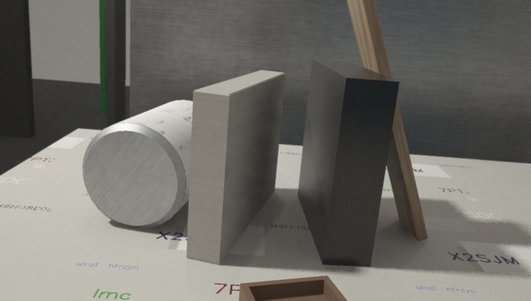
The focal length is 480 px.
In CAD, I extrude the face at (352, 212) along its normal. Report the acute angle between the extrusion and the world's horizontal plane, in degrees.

Approx. 0°

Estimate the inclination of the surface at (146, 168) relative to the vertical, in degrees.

Approx. 0°

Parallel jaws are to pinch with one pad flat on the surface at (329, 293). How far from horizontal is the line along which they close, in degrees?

Approx. 1°

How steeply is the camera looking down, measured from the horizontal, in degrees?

Approx. 15°

